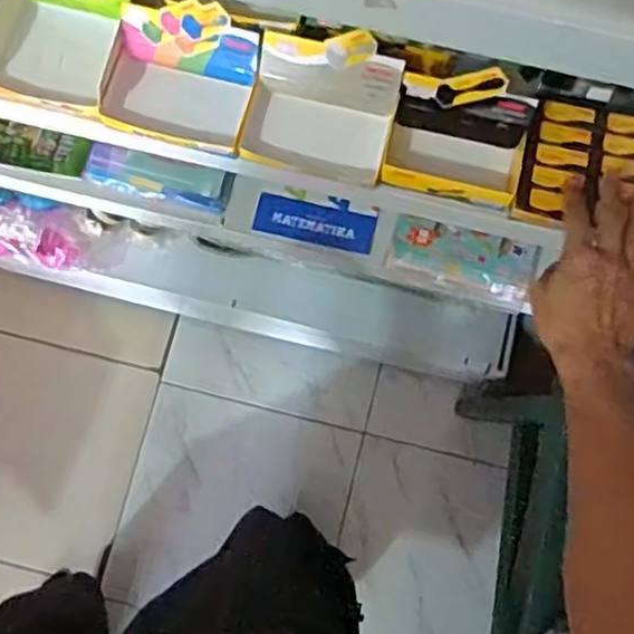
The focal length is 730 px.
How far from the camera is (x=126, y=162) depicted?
959 millimetres

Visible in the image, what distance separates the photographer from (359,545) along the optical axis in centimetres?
134.9

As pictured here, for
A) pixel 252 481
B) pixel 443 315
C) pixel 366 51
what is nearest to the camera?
pixel 366 51

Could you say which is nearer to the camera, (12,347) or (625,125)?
(625,125)

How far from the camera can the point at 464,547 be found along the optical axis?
51.88 inches

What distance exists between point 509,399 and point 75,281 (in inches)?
31.24

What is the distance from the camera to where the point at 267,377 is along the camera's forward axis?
135.6 cm

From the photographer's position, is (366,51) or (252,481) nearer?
(366,51)

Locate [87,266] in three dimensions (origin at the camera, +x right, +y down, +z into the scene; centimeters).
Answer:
(-38.4, -8.5, 122.4)

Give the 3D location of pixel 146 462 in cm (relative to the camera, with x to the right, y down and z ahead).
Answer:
(-31.8, 27.2, 135.8)

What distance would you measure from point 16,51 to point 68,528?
0.893 metres

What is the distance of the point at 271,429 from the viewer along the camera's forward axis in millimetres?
1359

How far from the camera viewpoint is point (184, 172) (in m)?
0.962

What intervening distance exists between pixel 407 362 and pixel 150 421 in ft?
1.633

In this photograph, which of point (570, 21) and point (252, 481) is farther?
point (252, 481)

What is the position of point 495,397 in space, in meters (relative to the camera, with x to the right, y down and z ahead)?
(0.323, 0.147, 1.323)

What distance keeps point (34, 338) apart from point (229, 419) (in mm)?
416

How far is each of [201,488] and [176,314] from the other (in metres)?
0.328

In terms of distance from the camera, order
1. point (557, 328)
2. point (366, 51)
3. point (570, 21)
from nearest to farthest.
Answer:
point (570, 21)
point (557, 328)
point (366, 51)

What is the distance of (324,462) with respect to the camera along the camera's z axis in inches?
53.78

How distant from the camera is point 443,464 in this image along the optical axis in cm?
135.0

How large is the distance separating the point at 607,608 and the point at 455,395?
0.909 m

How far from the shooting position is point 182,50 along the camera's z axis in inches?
27.93
